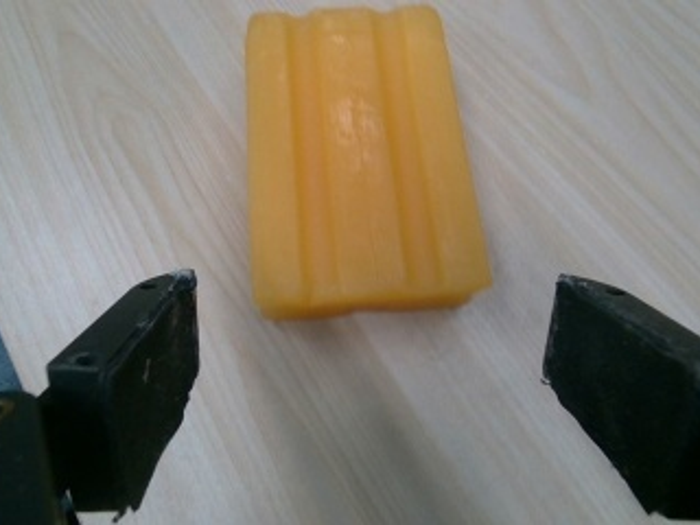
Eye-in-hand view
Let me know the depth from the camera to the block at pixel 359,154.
Around 15.1 centimeters

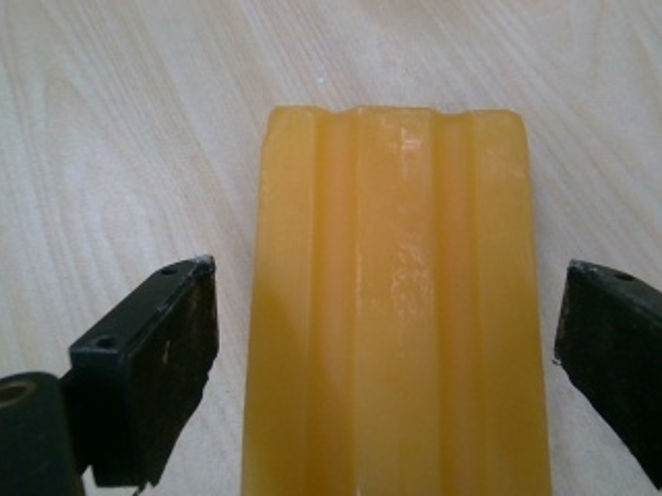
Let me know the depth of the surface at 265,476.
Around 10.3 centimeters

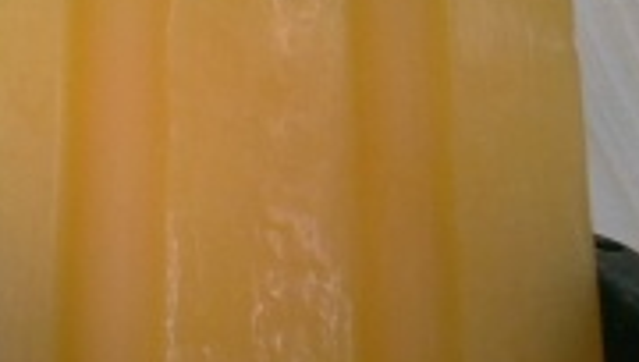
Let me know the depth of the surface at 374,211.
Around 8.1 centimeters

